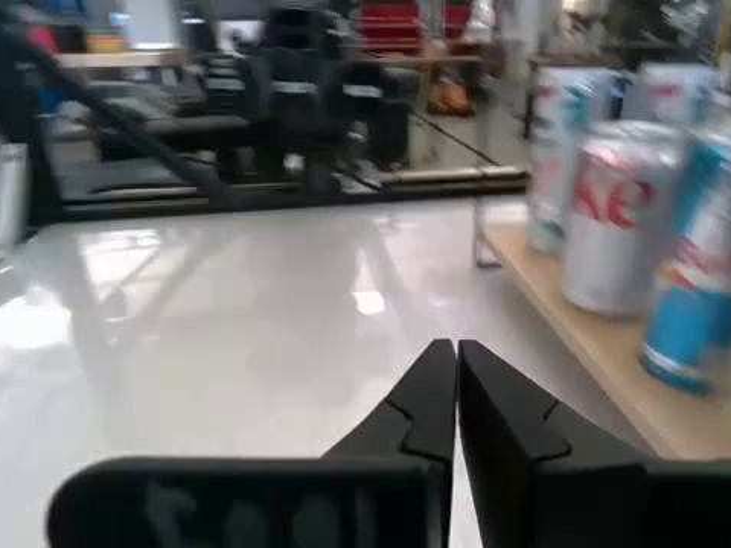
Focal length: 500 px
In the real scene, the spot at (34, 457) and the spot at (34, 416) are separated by 4.1 cm, point to point.
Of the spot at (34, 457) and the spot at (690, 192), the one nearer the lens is the spot at (690, 192).
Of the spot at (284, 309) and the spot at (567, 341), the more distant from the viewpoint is the spot at (284, 309).
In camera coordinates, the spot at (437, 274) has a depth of 50.8 cm.
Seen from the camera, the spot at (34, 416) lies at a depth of 34.3 cm.
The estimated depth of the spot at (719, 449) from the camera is 21.4 cm.
